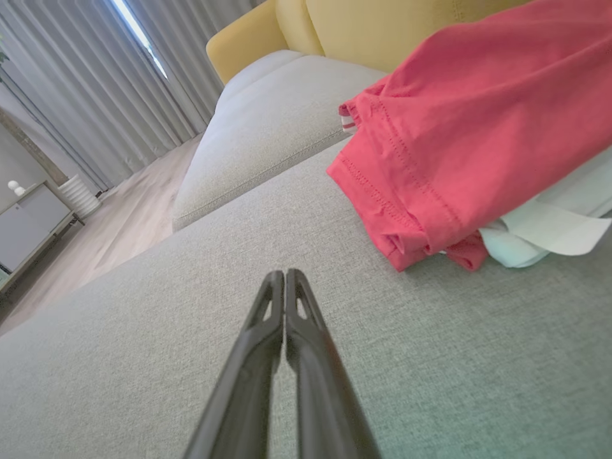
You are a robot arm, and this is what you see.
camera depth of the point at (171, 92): 332.0 cm
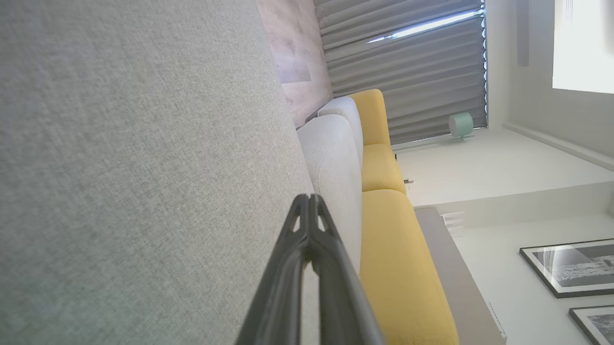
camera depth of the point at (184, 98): 15.4 cm
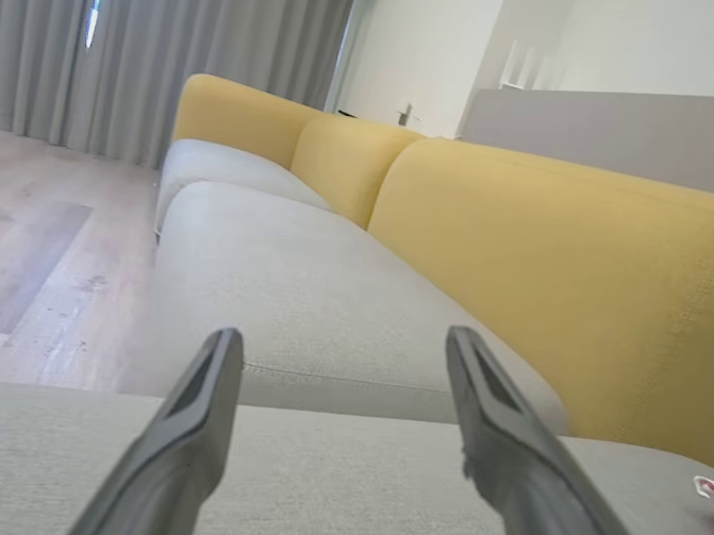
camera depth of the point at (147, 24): 318.5 cm
